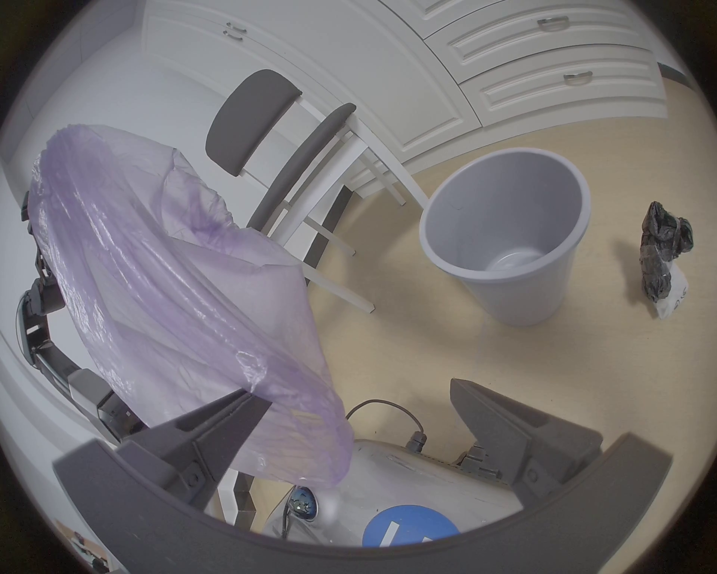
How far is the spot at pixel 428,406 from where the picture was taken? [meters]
0.36

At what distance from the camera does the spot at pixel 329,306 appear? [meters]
0.86

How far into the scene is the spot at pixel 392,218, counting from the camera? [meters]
0.82

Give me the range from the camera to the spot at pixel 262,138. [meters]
0.53

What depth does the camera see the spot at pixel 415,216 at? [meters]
0.70

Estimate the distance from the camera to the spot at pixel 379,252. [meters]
0.77

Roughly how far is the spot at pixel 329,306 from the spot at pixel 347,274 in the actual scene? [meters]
0.17

